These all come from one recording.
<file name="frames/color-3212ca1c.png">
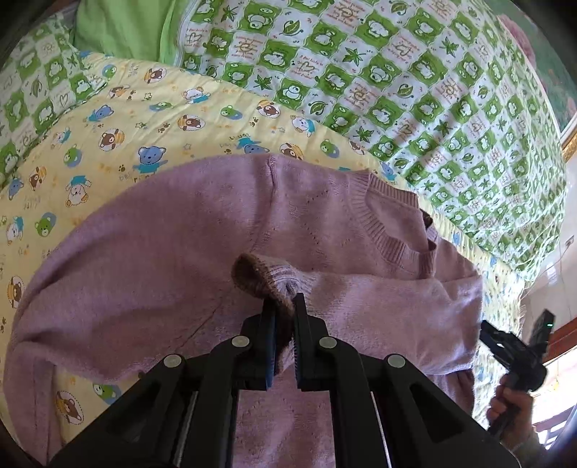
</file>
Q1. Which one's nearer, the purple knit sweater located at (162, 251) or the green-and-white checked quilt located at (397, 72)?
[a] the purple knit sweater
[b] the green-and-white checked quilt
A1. [a] the purple knit sweater

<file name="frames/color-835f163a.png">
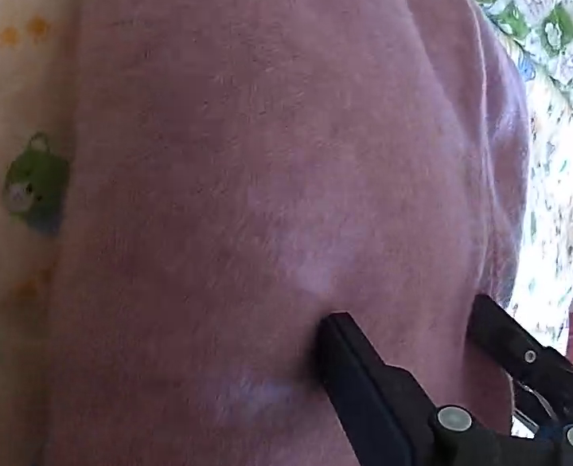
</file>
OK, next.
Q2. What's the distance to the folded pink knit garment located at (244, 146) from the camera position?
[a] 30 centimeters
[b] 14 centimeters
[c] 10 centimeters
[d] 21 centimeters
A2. [c] 10 centimeters

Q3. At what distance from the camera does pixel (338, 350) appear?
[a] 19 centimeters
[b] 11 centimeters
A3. [b] 11 centimeters

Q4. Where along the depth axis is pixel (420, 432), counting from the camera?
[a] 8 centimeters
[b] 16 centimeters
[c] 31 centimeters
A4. [a] 8 centimeters

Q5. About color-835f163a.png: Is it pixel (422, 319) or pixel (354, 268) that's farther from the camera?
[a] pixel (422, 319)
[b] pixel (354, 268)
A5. [a] pixel (422, 319)

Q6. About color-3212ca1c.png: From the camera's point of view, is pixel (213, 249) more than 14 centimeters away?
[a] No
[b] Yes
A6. [b] Yes

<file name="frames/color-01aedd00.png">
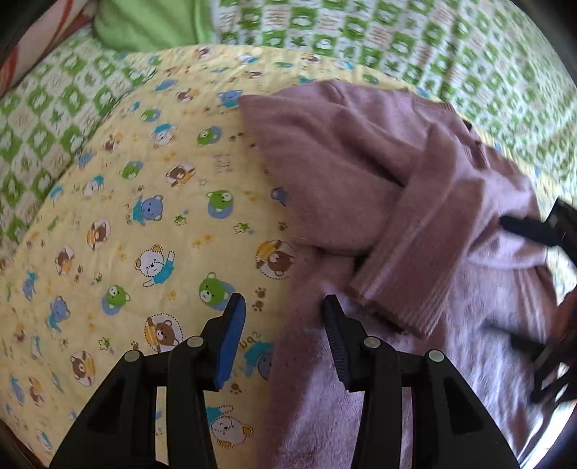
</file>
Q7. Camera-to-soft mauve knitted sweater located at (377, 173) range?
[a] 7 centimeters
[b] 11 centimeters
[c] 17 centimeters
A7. [c] 17 centimeters

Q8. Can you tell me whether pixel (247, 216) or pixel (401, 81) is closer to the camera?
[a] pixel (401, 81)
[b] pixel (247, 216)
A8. [b] pixel (247, 216)

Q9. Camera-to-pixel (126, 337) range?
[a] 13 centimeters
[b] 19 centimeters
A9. [a] 13 centimeters

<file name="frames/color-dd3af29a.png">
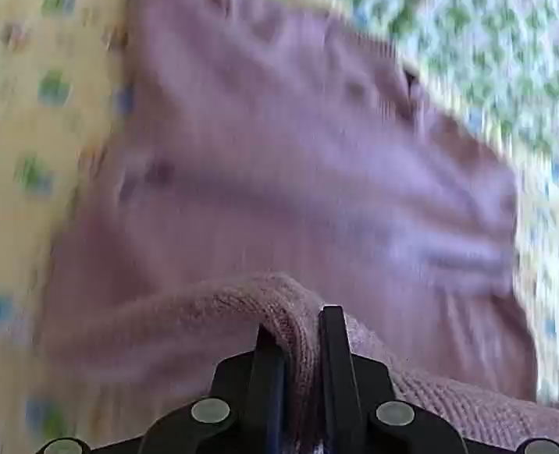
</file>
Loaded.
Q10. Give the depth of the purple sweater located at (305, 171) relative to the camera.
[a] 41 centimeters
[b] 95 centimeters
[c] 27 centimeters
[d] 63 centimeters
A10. [a] 41 centimeters

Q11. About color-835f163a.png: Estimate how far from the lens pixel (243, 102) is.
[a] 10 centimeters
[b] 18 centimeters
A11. [a] 10 centimeters

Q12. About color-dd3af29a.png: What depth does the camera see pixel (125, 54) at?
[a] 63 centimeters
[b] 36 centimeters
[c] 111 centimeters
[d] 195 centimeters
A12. [b] 36 centimeters

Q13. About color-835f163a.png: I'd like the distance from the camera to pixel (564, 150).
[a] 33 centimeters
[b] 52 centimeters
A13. [b] 52 centimeters

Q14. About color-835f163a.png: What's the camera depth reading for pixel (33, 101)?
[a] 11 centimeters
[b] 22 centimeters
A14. [a] 11 centimeters

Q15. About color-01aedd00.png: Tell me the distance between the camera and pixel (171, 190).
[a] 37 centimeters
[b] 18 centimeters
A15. [b] 18 centimeters

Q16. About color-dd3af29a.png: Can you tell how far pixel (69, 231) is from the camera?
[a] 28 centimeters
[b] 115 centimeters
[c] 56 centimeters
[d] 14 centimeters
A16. [a] 28 centimeters

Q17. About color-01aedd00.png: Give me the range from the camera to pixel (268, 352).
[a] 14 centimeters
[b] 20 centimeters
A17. [a] 14 centimeters

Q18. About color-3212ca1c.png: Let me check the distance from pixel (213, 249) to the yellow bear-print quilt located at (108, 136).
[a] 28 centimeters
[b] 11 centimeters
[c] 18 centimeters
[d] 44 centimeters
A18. [c] 18 centimeters

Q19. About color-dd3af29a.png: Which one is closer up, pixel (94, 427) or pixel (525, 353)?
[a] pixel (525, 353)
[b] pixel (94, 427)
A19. [b] pixel (94, 427)

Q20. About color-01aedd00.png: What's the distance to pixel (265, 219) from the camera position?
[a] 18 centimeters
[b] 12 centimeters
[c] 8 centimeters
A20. [a] 18 centimeters

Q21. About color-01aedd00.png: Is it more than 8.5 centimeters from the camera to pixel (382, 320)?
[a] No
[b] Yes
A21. [b] Yes

